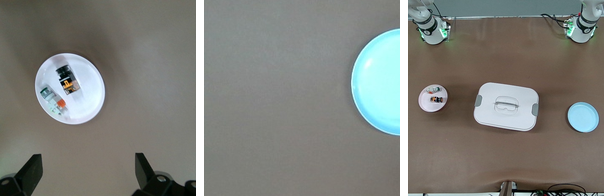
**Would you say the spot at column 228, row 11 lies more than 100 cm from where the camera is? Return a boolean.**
false

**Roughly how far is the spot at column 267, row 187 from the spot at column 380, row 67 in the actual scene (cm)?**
Measured point to point, the spot at column 267, row 187 and the spot at column 380, row 67 are 32.2 cm apart.

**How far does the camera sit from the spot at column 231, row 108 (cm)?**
Along the camera's viewing axis, the spot at column 231, row 108 is 66.8 cm out.

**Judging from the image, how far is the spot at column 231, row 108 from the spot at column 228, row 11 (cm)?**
The segment joining the spot at column 231, row 108 and the spot at column 228, row 11 has a length of 17.8 cm.

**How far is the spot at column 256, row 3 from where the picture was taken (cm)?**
The photo places the spot at column 256, row 3 at a depth of 64.2 cm.

